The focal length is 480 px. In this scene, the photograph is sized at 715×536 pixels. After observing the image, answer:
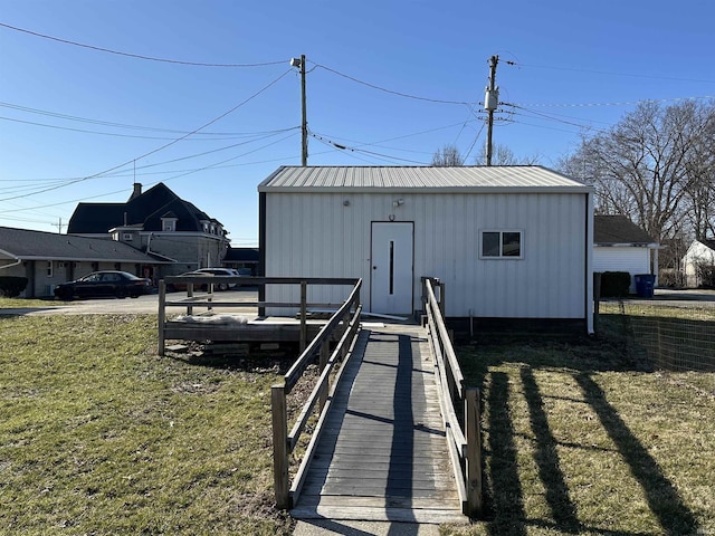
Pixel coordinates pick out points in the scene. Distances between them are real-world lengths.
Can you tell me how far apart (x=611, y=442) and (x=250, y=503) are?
354 cm

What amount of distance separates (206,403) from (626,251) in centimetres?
2242

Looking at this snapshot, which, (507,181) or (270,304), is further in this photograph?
(507,181)

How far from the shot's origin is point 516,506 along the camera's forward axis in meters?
3.61

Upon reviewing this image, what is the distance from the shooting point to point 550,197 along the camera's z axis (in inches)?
396

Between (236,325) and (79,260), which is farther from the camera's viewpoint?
(79,260)

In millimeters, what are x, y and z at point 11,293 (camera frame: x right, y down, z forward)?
(-16979, 1234, 23406)

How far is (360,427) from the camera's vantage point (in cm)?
491

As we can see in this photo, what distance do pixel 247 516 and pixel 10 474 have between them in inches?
96.8

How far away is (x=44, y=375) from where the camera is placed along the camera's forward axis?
7684mm

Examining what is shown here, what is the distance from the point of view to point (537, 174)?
38.4 ft

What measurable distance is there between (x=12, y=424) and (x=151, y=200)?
135 feet

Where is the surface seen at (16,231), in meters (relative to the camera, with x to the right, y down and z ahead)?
(-19.96, -2.12, 27.88)

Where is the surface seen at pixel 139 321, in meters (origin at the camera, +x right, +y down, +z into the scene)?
(-5.15, 1.25, 11.25)

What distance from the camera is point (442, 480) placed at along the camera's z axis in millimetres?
3879

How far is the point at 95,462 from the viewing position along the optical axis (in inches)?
178

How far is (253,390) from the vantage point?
700 cm

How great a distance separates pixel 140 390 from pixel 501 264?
7.24 m

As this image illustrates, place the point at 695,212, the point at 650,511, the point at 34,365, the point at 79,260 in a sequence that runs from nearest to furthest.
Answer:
the point at 650,511, the point at 34,365, the point at 79,260, the point at 695,212

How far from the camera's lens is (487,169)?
12.6 metres

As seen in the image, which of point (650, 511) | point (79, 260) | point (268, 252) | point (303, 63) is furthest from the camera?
point (79, 260)

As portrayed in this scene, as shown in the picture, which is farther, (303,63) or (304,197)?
(303,63)

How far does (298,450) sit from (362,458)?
78cm
